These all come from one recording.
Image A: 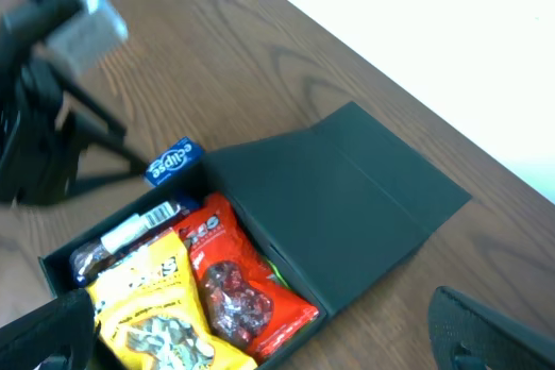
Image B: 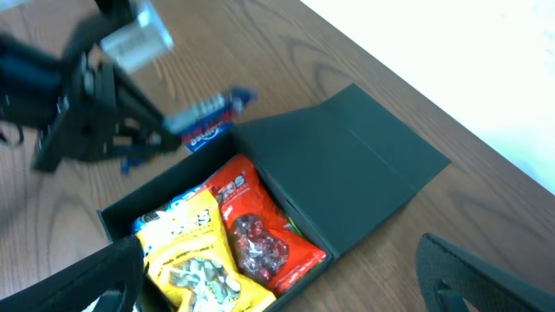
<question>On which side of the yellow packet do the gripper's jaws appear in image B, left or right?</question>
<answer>right</answer>
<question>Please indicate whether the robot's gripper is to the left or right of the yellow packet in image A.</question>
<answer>right</answer>
